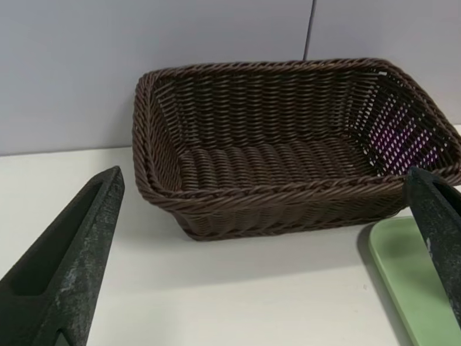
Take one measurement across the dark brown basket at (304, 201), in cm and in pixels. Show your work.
Physical size: about 29.3 cm
Edges: (133, 158), (457, 131)
Size in the image = sqrt((457 - 133)^2 + (158 - 131)^2) = 325 px
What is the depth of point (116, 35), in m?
0.378
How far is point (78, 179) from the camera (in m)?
0.433
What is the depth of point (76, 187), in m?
0.424
